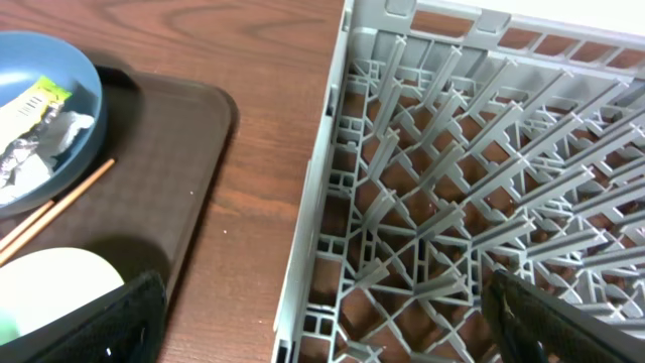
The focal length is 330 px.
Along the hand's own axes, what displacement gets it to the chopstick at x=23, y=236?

It's 266 mm left, 95 mm down and 169 mm forward in the gripper's frame.

